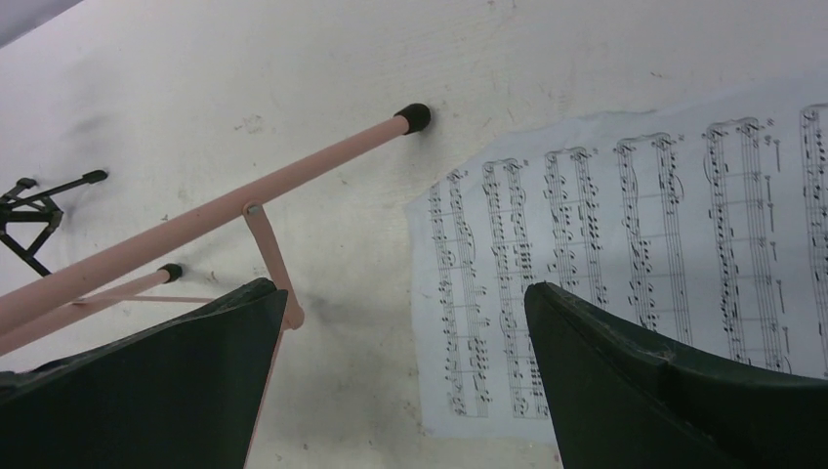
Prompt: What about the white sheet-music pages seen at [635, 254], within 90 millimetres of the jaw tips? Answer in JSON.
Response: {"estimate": false}

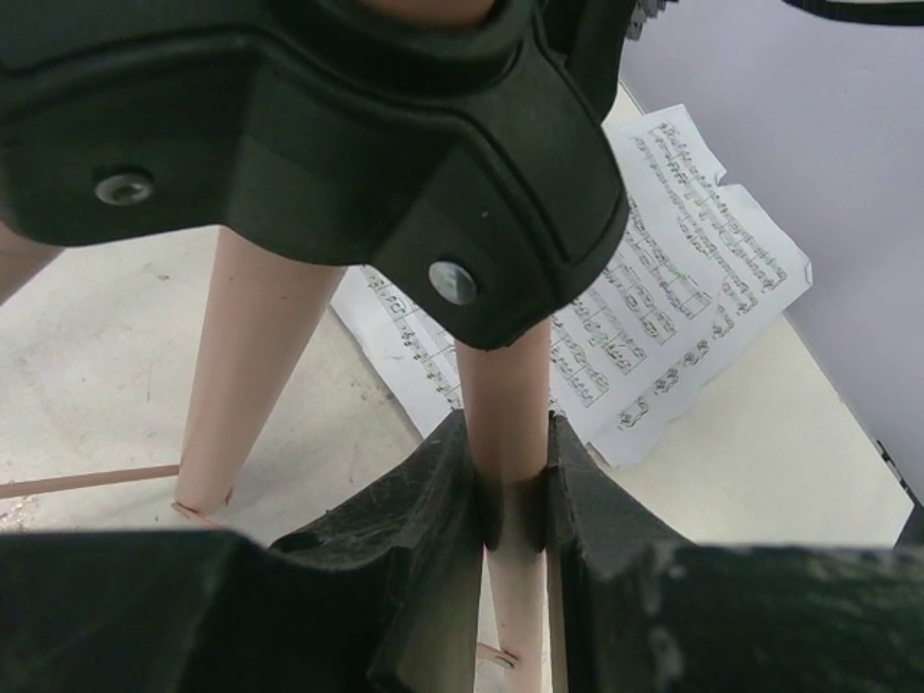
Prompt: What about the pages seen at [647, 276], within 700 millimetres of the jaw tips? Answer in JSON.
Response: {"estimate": true}

